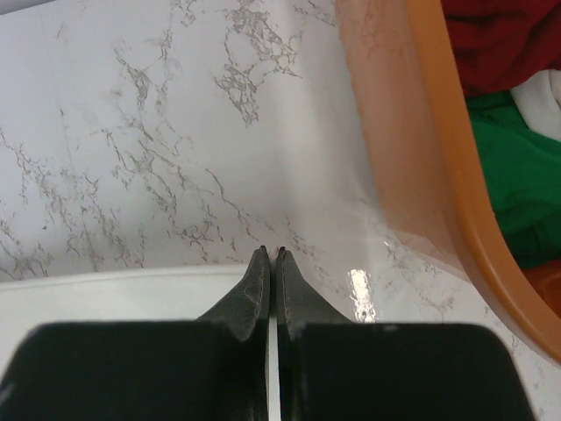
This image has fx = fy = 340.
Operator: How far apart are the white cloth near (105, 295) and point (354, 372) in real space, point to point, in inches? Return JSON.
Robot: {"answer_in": 12.4}
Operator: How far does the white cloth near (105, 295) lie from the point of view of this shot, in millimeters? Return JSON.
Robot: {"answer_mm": 297}
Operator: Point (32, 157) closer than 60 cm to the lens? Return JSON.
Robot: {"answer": true}
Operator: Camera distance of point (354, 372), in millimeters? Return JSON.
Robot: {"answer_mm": 32}
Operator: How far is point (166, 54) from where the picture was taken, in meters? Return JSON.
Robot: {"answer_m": 0.273}
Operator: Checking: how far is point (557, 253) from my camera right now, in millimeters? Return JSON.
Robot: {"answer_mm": 193}
